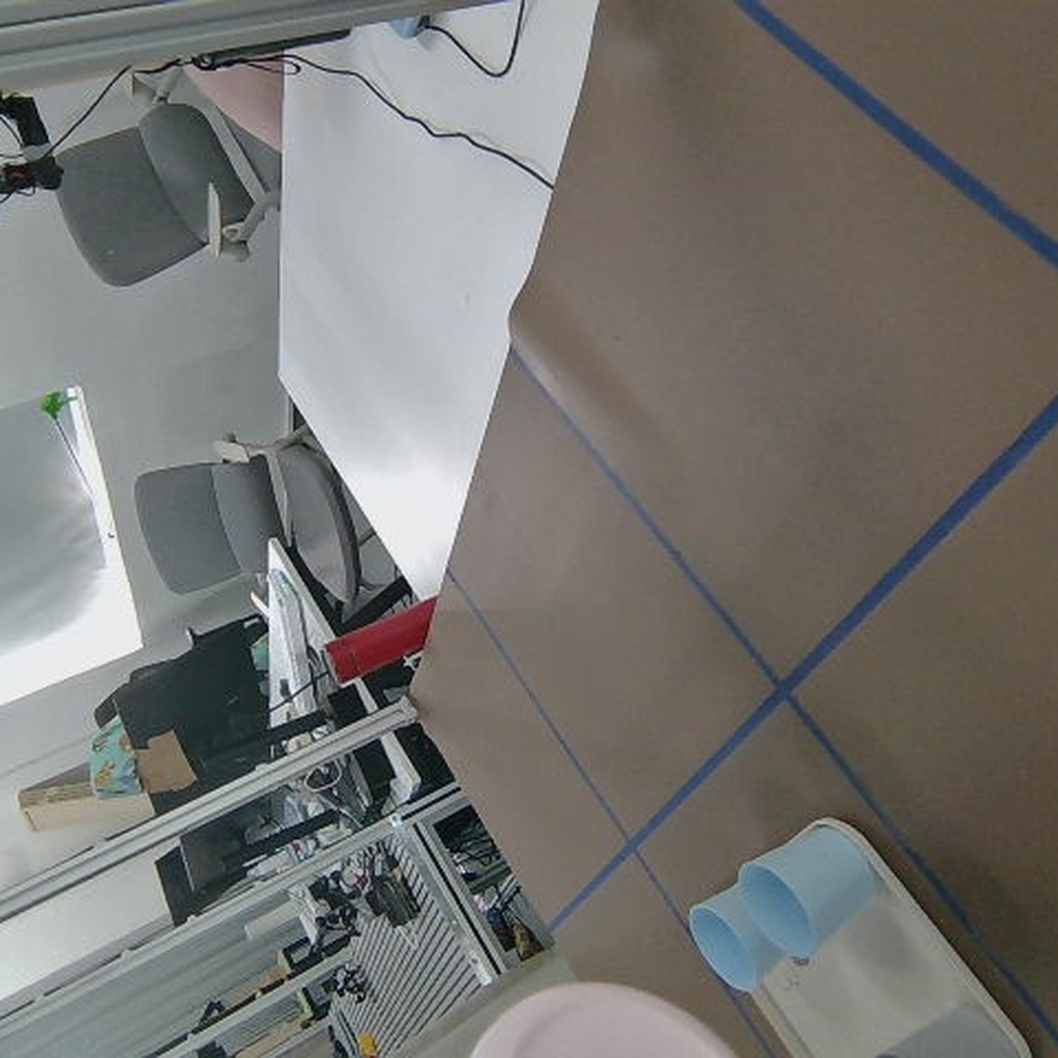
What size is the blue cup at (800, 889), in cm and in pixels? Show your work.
Real size ≈ 9.8 cm
Edge pixels: (761, 927), (852, 841)
Size in the image = √((852 − 761)² + (927 − 841)²) = 125 px
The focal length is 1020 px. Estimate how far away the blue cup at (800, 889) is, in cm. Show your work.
Depth = focal length × real size ÷ size in the image = 1020 × 9.8 ÷ 125 = 80.0 cm
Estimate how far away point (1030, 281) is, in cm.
51.0
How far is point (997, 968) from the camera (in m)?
0.703
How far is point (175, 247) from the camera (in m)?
2.520
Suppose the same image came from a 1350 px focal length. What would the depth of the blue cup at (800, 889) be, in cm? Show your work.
Depth = focal length × real size ÷ size in the image = 1350 × 9.8 ÷ 125 = 105.8 cm
